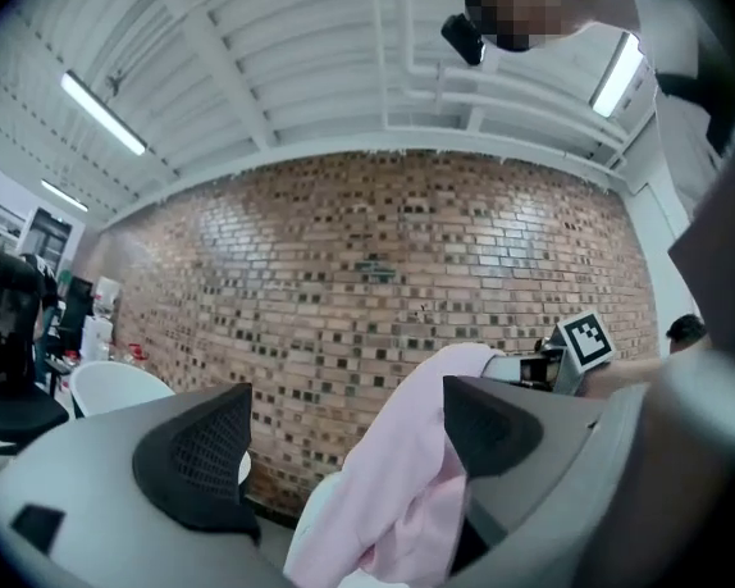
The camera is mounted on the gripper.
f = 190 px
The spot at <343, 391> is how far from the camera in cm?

Maybe 84.9 centimetres.

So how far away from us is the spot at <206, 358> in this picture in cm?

94.9 centimetres, roughly.

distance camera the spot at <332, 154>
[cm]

123.5 centimetres from the camera.

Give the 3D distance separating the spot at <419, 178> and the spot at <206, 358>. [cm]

I'd say 176.7 centimetres.

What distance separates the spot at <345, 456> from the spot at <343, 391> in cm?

It comes to 33.4 centimetres.

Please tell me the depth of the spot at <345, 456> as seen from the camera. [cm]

Depth: 76.7 centimetres.

